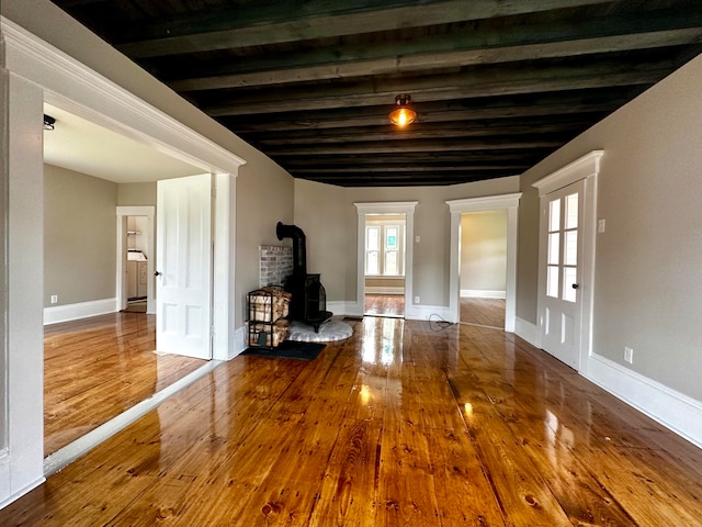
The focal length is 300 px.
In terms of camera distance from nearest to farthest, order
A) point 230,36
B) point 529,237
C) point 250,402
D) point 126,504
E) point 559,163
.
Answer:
point 126,504
point 230,36
point 250,402
point 559,163
point 529,237

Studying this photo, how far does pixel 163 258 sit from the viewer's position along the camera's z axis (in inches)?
140

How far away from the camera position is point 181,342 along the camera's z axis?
3.52m

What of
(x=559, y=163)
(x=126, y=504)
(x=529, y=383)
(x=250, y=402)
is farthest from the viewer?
(x=559, y=163)

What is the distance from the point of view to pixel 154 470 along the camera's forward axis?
169 centimetres

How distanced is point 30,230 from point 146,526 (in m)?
1.51

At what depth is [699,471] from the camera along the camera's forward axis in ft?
5.71

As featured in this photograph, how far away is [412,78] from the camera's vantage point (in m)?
2.47

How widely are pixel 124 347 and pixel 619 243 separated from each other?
555cm

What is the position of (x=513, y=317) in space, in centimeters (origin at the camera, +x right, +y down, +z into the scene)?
(264, 88, 489)

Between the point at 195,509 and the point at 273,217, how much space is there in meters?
3.65

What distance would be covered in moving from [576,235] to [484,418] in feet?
7.80

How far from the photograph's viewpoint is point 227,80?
2.42 meters

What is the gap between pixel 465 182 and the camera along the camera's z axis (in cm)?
541

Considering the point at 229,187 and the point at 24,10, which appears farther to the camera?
the point at 229,187

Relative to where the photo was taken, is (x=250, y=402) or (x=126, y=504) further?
(x=250, y=402)

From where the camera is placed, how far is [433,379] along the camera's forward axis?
2988 millimetres

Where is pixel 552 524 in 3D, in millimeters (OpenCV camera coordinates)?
(912, 1180, 1368)

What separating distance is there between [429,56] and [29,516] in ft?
11.0

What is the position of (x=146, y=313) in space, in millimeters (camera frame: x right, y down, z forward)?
(-3970, 969, 5859)

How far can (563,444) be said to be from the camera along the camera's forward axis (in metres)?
1.97

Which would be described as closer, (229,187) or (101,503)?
(101,503)

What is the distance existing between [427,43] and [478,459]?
8.79ft
